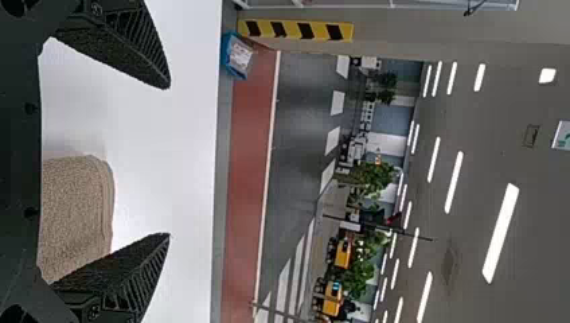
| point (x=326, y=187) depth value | 7.40 metres |
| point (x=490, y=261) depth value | 3.56 metres |
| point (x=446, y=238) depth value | 5.49 metres |
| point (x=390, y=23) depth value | 1.70 metres |
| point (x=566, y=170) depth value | 2.53 metres |
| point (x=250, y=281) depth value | 3.38 metres |
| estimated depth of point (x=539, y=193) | 2.84 metres |
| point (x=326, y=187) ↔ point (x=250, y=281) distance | 4.33 metres |
